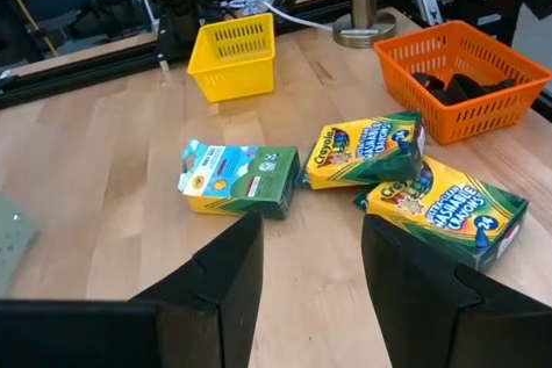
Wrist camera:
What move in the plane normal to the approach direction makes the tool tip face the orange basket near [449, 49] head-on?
Needs 0.203 meters right and 0.029 meters up to point at the orange basket near [449, 49].
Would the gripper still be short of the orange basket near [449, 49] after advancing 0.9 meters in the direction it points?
No.
